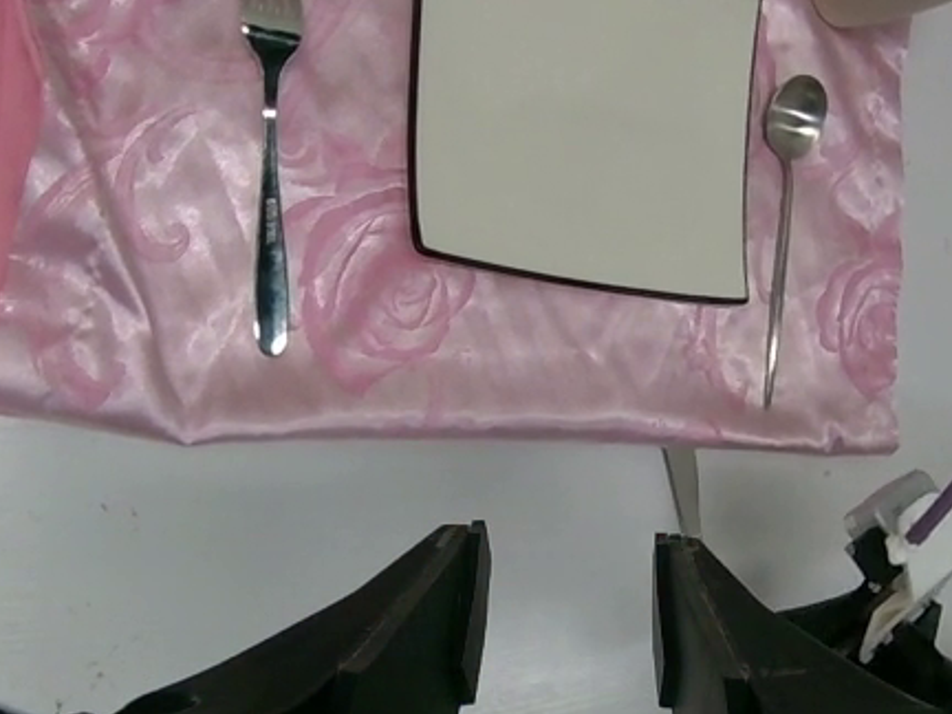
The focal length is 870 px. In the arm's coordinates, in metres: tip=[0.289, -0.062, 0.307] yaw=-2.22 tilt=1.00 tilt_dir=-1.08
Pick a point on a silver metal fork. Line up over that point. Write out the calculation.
Silver metal fork: at (274, 16)
Where the gripper would land: (240, 479)
Offset right in the image ≈ 0.010 m
Offset up in the image ≈ 0.211 m
Image right, in the arm's axes = (cos(yaw), sin(yaw)) = (cos(-2.22), sin(-2.22)) = (-0.605, -0.797)
Image up, in the arm's axes = (-sin(yaw), cos(yaw)) = (0.797, -0.605)
Move = offset right * image right + offset up * image up = 0.010 * (-0.605, -0.797) + 0.211 * (0.797, -0.605) = (0.162, -0.136) m
Goal = tip + move = (0.289, -0.062) + (0.162, -0.136) = (0.451, -0.198) m
Distance to move = sqrt(0.162^2 + (-0.136)^2) = 0.212 m
Lined up already (within 0.02 m)? 0.212 >= 0.02, so no
